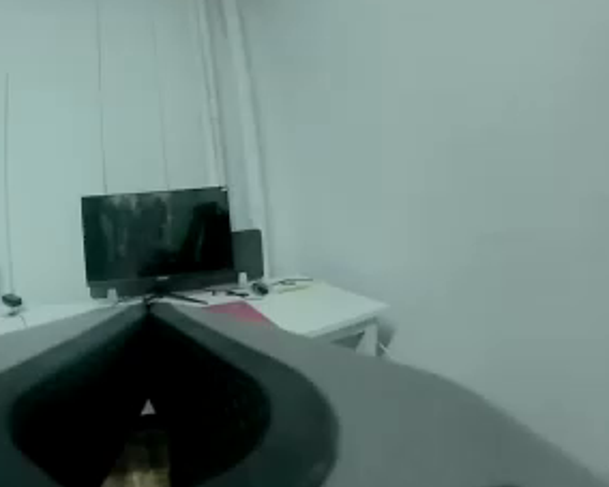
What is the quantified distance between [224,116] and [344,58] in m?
0.66

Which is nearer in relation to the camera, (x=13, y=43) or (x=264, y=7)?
(x=13, y=43)

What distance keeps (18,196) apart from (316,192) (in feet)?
4.67

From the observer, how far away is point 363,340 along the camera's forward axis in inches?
50.51

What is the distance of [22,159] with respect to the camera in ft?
3.41

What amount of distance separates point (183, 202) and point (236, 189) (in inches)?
16.06

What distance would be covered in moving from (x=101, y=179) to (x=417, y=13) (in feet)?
4.78

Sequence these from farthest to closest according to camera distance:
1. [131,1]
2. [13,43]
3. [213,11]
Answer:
1. [213,11]
2. [131,1]
3. [13,43]

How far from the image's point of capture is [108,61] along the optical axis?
120.5cm

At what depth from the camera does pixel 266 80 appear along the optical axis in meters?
1.65

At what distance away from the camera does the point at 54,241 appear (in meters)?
1.18

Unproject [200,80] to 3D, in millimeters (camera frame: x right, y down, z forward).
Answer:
(-483, -823, 1463)

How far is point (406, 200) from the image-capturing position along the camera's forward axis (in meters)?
1.26

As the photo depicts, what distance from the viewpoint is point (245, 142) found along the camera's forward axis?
1606 millimetres

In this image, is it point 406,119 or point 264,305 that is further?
point 264,305

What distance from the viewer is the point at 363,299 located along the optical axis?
4.483 feet

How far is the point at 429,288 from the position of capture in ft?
4.14

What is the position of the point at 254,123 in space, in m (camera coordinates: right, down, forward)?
(-0.230, -0.606, 1.602)

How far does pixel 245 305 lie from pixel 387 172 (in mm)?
736

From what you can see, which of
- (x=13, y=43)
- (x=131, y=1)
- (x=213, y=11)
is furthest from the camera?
(x=213, y=11)

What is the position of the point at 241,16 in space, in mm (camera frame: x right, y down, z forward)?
(-262, -1262, 1545)

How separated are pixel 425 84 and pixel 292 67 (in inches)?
29.90
